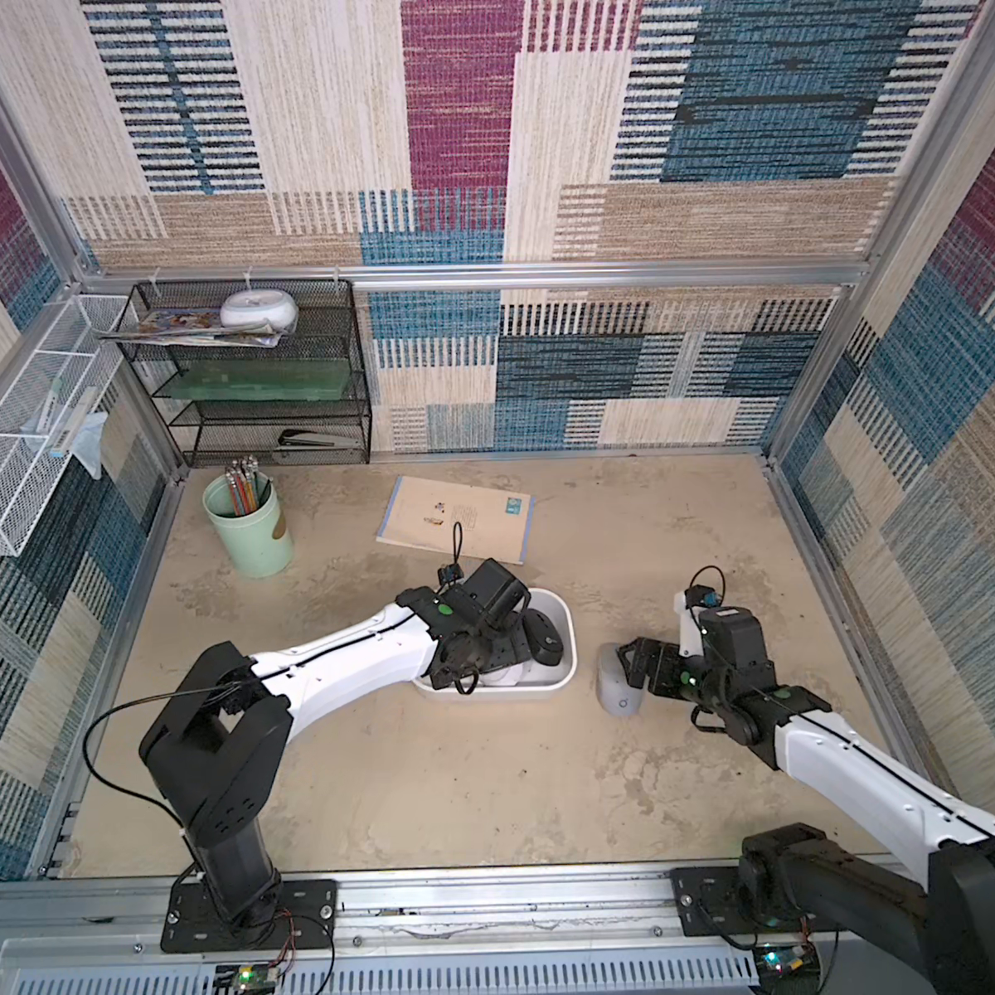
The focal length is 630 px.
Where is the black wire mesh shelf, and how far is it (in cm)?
(292, 405), 116.3 cm
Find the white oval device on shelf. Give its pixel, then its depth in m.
(277, 309), 0.895 m
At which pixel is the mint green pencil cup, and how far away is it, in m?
(259, 544), 1.008 m
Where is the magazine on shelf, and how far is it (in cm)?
(191, 327), 93.4 cm
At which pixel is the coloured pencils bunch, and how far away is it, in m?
(247, 488), 0.975 m
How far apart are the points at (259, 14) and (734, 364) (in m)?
0.88
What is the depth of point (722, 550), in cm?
109.1
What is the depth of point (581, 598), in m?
1.03
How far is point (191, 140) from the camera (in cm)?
81.3
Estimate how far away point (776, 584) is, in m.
1.04
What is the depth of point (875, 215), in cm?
91.1
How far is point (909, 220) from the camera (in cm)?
88.5
